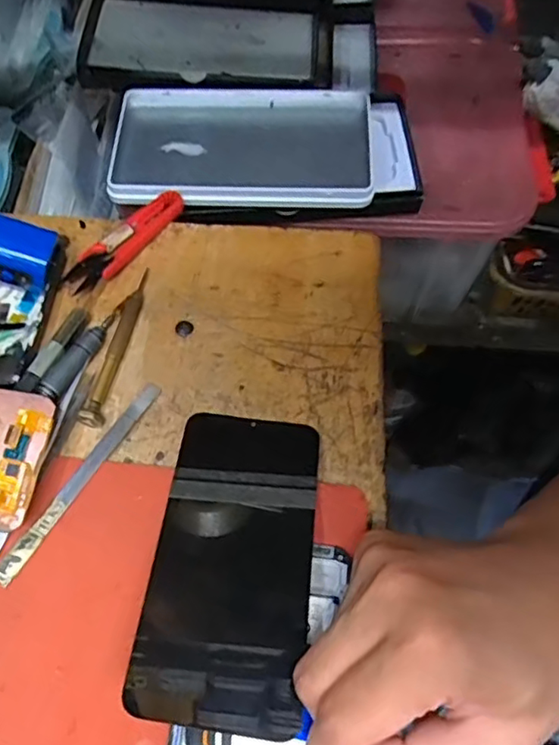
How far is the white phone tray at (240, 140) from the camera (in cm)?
42.7
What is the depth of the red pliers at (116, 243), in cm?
39.0
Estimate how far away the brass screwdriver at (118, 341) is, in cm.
35.1
